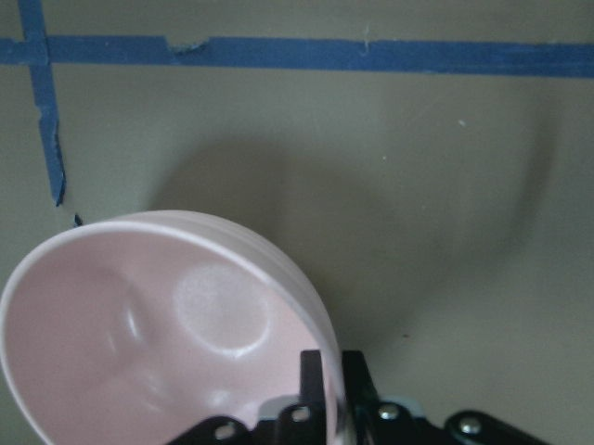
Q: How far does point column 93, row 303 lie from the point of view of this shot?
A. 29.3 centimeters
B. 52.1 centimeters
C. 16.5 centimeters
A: C
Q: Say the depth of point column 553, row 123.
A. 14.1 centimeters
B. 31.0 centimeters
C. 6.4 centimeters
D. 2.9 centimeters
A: A
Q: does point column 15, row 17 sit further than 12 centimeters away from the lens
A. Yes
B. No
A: A
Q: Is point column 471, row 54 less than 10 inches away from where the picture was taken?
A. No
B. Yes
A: B
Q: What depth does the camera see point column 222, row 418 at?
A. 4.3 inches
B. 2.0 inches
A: A
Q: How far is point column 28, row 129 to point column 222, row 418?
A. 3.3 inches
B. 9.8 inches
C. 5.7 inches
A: C
